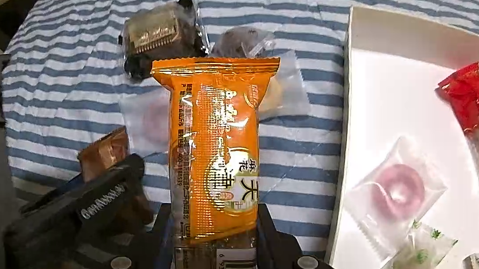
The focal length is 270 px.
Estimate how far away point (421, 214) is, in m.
0.153
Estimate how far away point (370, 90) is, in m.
0.197
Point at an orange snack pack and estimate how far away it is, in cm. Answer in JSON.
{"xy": [216, 95], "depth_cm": 11.6}
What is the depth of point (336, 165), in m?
0.187
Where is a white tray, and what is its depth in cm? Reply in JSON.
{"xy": [400, 55], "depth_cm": 19.9}
